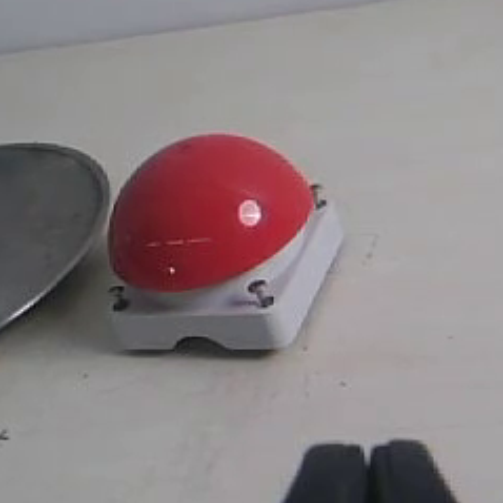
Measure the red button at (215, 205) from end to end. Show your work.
True size ≈ 9.0 cm
Edge pixels: (111, 241), (304, 176)
Size in pixels = √((304 − 111)² + (241 − 176)²) = 204 px
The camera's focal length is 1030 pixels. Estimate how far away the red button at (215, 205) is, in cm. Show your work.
Depth = focal length × true size ÷ size in pixels = 1030 × 9.0 ÷ 204 = 45.4 cm
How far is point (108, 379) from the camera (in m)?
0.46
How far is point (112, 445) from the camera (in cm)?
42.2
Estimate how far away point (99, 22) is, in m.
0.79
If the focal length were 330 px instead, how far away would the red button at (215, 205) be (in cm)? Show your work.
Depth = focal length × true size ÷ size in pixels = 330 × 9.0 ÷ 204 = 14.6 cm
